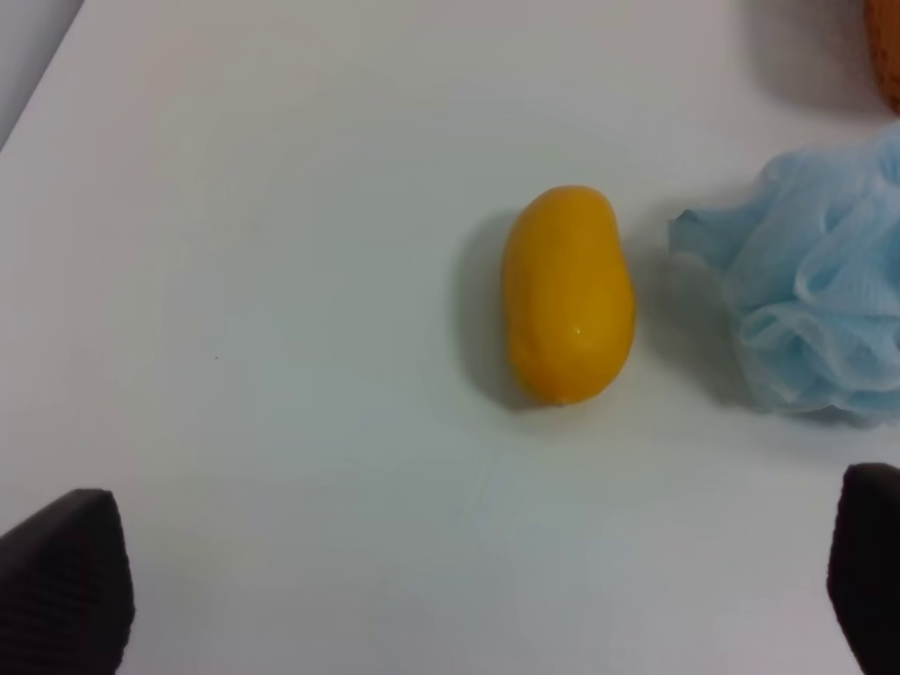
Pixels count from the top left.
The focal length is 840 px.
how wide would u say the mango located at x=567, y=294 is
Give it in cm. 4.8 cm
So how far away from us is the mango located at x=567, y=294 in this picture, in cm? 29.5 cm
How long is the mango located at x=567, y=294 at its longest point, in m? 0.083 m
